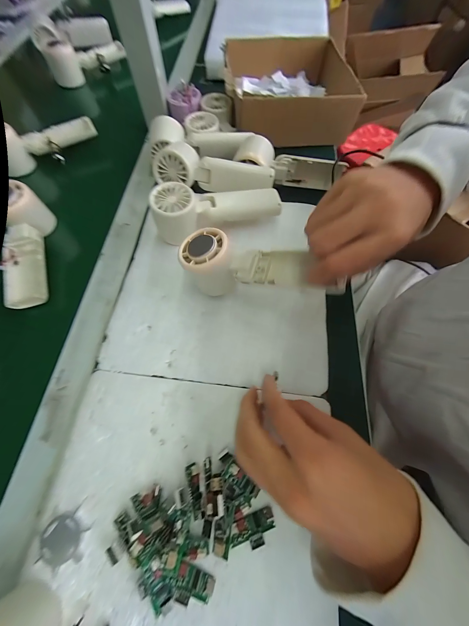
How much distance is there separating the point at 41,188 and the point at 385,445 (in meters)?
0.673

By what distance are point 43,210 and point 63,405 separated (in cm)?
26.8

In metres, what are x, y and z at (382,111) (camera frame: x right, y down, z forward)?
(0.738, -1.004, 1.135)

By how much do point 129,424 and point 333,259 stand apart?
236 mm

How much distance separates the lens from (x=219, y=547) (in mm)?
175

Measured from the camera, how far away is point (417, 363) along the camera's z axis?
254 millimetres

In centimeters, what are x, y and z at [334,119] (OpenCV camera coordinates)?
(16.2, -31.3, 36.8)

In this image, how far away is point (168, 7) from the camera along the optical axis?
0.565 m

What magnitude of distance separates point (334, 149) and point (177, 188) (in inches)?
12.64

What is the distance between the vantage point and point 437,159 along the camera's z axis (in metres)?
0.179

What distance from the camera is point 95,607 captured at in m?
0.170

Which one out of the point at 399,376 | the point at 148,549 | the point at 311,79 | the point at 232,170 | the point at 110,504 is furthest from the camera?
the point at 311,79

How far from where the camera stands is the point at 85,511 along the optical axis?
7.57 inches

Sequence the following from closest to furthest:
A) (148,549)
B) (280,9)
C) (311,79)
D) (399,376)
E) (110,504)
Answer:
1. (148,549)
2. (110,504)
3. (399,376)
4. (311,79)
5. (280,9)

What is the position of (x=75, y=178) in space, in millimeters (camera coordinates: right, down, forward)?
(-295, -248, 421)

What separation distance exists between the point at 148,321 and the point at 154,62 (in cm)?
37.9

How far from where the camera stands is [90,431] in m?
0.219

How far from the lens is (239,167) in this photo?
31.7 cm

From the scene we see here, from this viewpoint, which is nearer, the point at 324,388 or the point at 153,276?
the point at 324,388

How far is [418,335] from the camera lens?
0.851 ft

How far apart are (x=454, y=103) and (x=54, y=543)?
50.7 centimetres

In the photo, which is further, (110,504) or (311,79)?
(311,79)

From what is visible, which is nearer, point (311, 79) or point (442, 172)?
point (442, 172)
